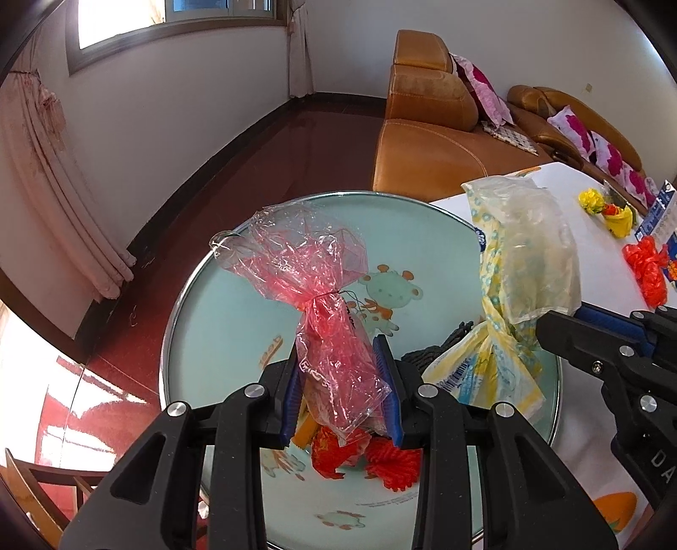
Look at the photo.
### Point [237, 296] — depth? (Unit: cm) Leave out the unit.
16.6

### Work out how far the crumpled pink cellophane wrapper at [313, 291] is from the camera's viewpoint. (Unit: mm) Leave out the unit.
112

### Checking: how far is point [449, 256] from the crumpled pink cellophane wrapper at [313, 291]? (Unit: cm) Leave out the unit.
12.5

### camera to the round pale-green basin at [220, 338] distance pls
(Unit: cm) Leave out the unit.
15.0

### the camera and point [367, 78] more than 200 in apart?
No.

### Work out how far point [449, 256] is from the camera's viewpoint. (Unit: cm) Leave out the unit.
18.8

